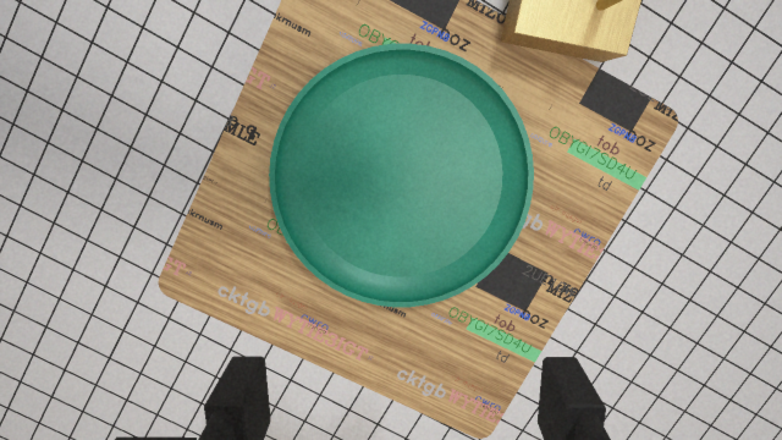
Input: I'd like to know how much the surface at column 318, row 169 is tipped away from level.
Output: ~0 deg.
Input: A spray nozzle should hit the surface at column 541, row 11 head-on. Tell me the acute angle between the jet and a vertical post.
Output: ~0 deg.
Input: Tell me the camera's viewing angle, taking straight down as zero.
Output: ~11 deg.
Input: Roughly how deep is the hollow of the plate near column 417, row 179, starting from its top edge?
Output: ~1.5 cm.
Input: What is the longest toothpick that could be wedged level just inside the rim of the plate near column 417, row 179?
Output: ~18.0 cm.
